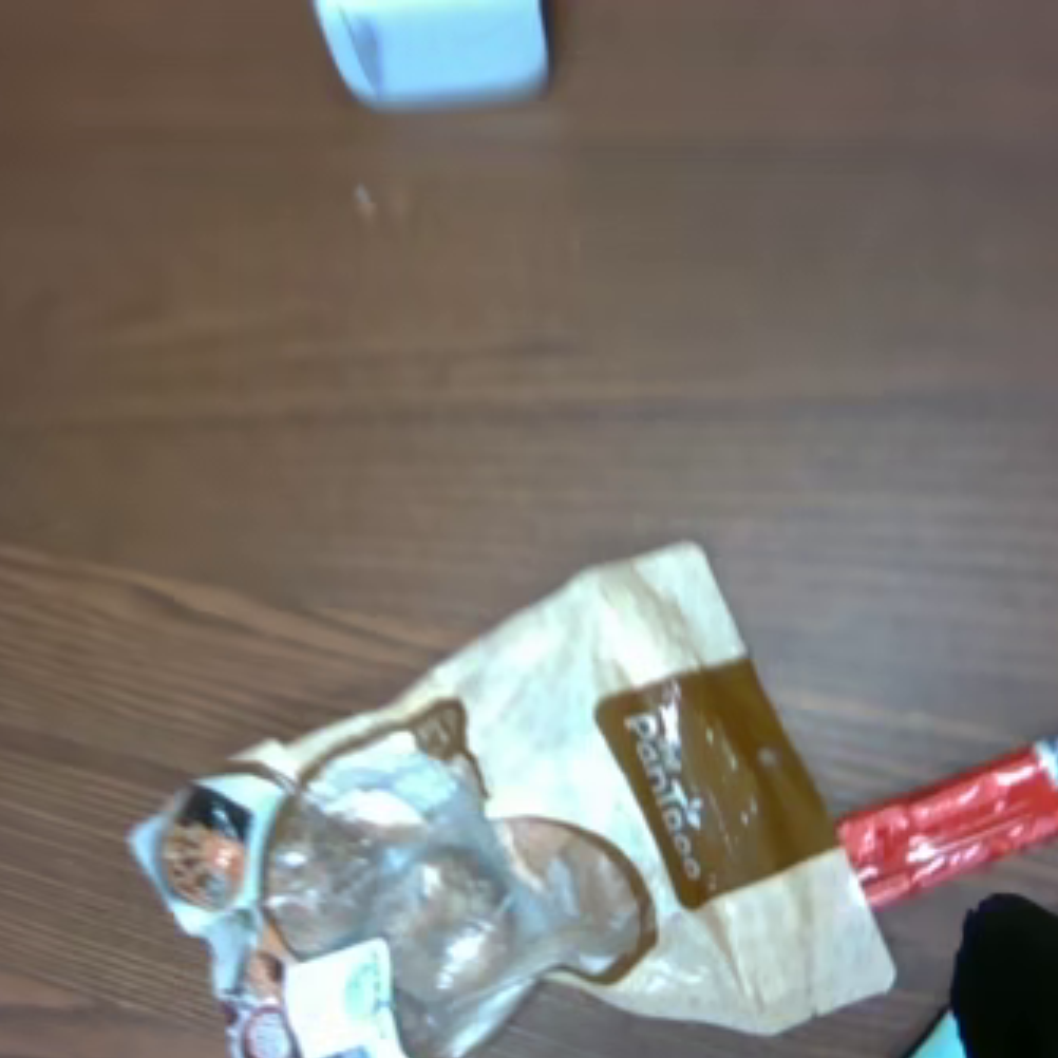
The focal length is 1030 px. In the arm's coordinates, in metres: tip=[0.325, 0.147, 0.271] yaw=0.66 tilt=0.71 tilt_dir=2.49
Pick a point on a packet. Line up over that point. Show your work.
Packet: at (559, 822)
Spot straight below the gripper: (635, 864)
Offset right in the image ≈ -0.024 m
Offset up in the image ≈ 0.013 m
Image right, in the arm's axes = (cos(yaw), sin(yaw)) = (cos(0.66), sin(0.66)) = (0.790, 0.613)
Image up, in the arm's axes = (-sin(yaw), cos(yaw)) = (-0.613, 0.790)
Move = offset right × image right + offset up × image up = -0.024 × (0.790, 0.613) + 0.013 × (-0.613, 0.790) = (-0.027, -0.004) m
Target = tip + move = (0.325, 0.147) + (-0.027, -0.004) = (0.298, 0.143) m
Length of the move = √((-0.027)² + (-0.004)²) = 0.027 m
Lined up before the move (within 0.02 m)? 0.027 ≥ 0.02, so no
